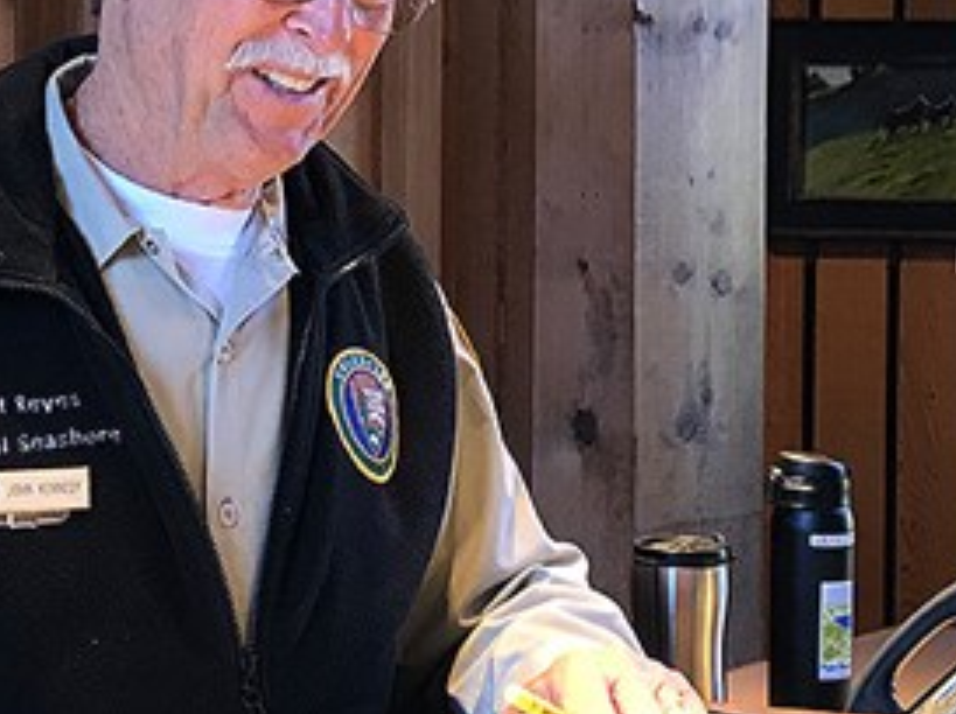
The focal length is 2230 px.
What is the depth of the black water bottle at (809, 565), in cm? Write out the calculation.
Edges: (811, 452), (809, 710)
Real span ≈ 27.0 cm
Span in the image = √((811 - 809)² + (710 - 452)²) = 258 px
Distance from the camera = focal length · real span / span in the image = 2230 · 27.0 / 258 = 233.4 cm
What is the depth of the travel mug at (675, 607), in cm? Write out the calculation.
Edges: (713, 534), (706, 702)
Real span ≈ 17.7 cm
Span in the image = √((713 - 706)² + (702 - 534)²) = 168 px
Distance from the camera = focal length · real span / span in the image = 2230 · 17.7 / 168 = 234.9 cm
